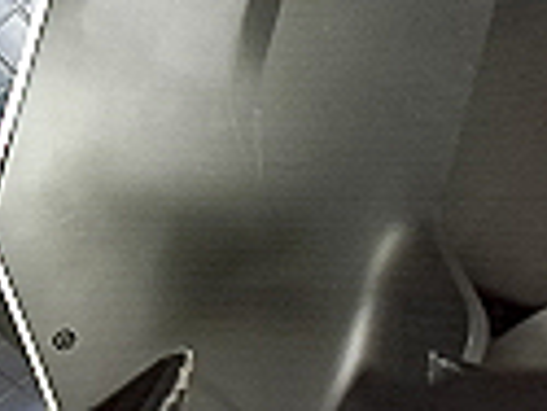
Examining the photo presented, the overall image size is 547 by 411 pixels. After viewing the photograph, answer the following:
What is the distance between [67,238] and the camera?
0.167 meters

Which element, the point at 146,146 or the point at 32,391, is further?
the point at 32,391

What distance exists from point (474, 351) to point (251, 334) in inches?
4.05

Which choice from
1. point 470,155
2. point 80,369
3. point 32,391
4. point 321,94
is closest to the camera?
point 80,369

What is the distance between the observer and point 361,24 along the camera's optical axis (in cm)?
21.4

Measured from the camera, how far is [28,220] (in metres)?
0.161

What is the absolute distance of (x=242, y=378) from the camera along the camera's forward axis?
19.6 cm

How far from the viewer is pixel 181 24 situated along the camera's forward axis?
7.07 inches

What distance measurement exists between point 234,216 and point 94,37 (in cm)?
10.3

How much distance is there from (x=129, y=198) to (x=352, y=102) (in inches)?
4.93

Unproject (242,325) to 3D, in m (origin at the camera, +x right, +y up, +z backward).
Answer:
(-0.016, -0.061, -0.195)

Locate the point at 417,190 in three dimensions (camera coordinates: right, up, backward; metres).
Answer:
(0.079, 0.008, -0.227)

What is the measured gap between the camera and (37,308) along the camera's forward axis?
0.163 meters

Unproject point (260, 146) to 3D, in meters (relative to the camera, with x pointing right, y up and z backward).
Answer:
(-0.007, 0.029, -0.197)

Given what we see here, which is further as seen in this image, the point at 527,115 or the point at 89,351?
the point at 527,115

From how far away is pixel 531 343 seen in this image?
19.3 cm

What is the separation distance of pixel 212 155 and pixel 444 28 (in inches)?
5.95

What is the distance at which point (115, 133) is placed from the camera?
6.80 inches

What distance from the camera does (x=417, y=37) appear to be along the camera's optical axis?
0.226m

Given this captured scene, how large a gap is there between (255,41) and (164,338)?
0.151 metres

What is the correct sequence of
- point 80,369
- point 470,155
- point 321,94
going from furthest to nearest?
1. point 470,155
2. point 321,94
3. point 80,369

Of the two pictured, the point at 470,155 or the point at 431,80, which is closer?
the point at 431,80

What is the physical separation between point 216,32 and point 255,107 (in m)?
0.039
